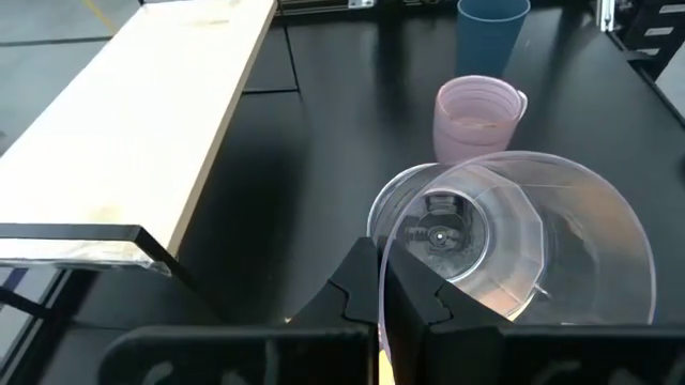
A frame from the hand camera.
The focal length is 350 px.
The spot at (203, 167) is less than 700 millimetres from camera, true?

Yes

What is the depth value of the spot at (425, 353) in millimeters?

61 millimetres

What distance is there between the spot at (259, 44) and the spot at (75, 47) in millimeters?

2685 millimetres

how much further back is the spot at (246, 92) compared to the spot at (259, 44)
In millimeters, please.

179 millimetres

